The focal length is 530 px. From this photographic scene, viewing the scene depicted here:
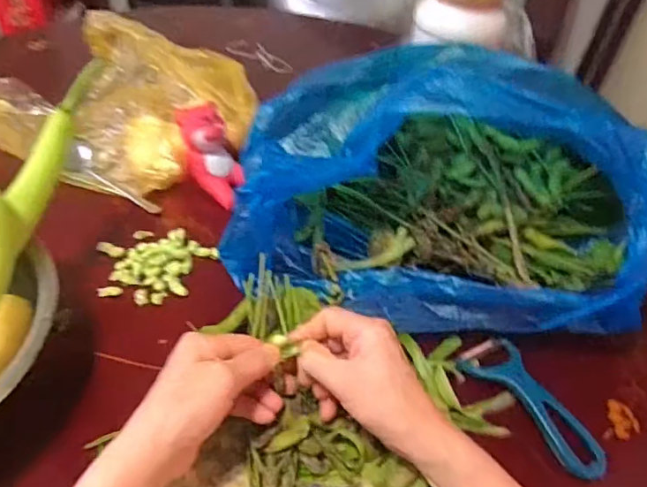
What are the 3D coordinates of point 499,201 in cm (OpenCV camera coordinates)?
(17.9, -4.1, 55.1)

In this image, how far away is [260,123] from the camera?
1.868 ft

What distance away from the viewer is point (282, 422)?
398 millimetres

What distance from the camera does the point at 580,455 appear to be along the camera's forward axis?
1.422 ft

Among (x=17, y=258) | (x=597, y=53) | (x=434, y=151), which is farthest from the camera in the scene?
(x=597, y=53)

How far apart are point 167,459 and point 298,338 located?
5.29 inches

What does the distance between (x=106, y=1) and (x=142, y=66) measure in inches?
54.23

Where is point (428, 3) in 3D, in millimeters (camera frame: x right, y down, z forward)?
(159, -365, 841)

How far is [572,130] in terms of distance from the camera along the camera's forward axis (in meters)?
0.446

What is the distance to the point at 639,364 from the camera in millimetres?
537

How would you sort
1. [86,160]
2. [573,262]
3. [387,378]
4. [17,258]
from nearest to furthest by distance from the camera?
[387,378]
[17,258]
[573,262]
[86,160]

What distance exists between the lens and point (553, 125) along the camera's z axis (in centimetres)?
44.6

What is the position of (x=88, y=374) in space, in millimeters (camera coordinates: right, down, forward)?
(-220, 123, 475)

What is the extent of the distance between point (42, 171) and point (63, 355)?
16.9cm

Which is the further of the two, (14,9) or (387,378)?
(14,9)

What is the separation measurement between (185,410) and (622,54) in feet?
5.780

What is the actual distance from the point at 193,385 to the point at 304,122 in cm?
33.8

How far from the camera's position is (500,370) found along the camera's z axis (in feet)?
1.587

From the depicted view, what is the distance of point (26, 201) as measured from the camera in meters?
0.450

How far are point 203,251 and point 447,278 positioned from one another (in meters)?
0.260

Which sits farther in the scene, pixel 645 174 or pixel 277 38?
pixel 277 38

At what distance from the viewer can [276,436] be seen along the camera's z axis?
15.25 inches
